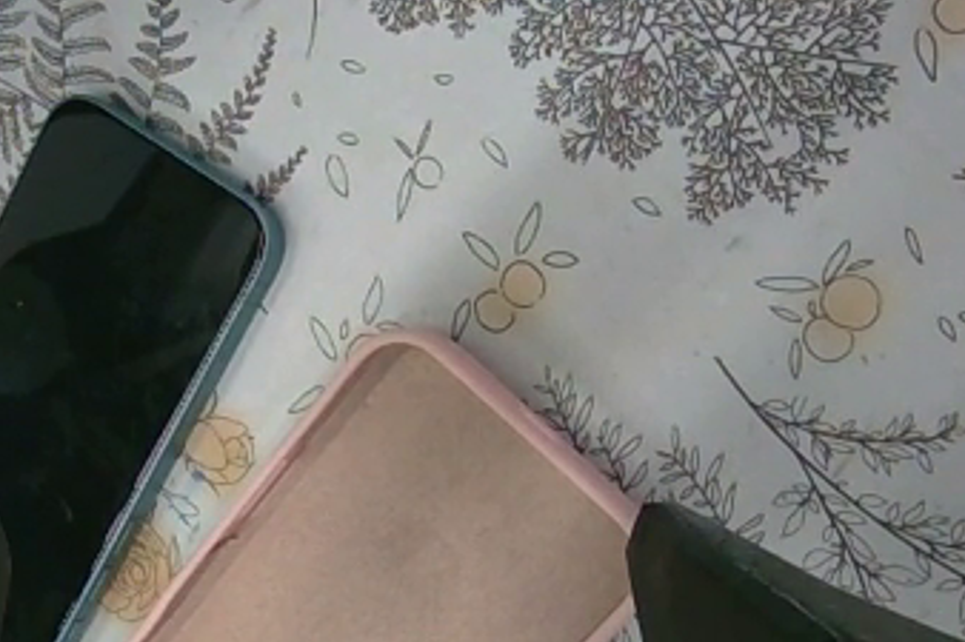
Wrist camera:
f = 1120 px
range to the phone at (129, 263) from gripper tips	12.8 centimetres
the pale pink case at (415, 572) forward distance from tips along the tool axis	4.1 centimetres
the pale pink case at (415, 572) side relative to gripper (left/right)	right
